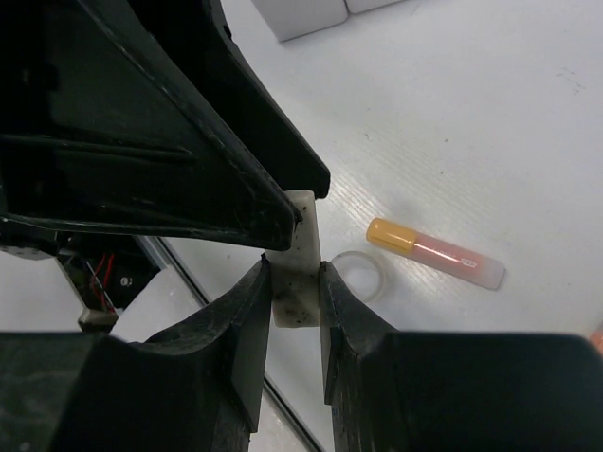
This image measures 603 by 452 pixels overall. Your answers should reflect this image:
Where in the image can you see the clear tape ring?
(359, 275)

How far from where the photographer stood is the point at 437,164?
1.125 ft

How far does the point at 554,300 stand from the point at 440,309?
0.278ft

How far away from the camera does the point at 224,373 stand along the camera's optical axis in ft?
0.242

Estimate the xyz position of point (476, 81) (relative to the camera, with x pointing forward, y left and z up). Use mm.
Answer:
(348, -167, 139)

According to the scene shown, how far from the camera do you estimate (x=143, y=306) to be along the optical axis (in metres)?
0.426

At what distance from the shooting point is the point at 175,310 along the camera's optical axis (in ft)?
1.343

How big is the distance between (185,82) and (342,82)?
0.334 m

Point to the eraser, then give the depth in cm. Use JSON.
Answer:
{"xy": [297, 282], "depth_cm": 14.3}

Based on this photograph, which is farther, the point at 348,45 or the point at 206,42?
the point at 348,45

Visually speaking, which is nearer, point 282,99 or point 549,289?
point 549,289

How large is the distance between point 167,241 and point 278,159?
33.2 centimetres

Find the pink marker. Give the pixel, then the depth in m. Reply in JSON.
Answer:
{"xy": [434, 252], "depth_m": 0.317}

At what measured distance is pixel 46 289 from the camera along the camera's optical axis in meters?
0.507

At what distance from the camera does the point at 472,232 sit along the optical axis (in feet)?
1.039

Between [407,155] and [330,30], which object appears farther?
[330,30]

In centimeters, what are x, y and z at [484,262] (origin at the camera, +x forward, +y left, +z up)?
(30.2, -15.0, -3.0)

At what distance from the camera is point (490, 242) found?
309mm

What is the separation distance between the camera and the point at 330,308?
97 millimetres
